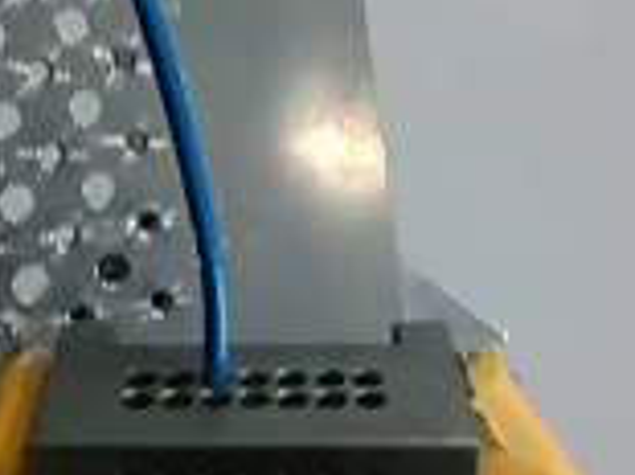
1. Guess how far the surface at (256, 292) is from the lens.
Estimated at 12.0 inches.
2. Measure how far the surface at (555, 309) and the surface at (100, 96) are from each other.
It comes to 5.7 inches.
3. How far is the surface at (256, 292) away from the surface at (514, 284)?
Somewhere around 3.2 inches.
4. Hey, which is nearer the camera, the surface at (100, 96) or the surface at (514, 284)?
The surface at (100, 96) is nearer.
5. Need the farther of the surface at (555, 309) and the surface at (108, 100) from the camera.
the surface at (555, 309)
6. the camera and the surface at (6, 260) less than 20 inches apart? Return a boolean.
true
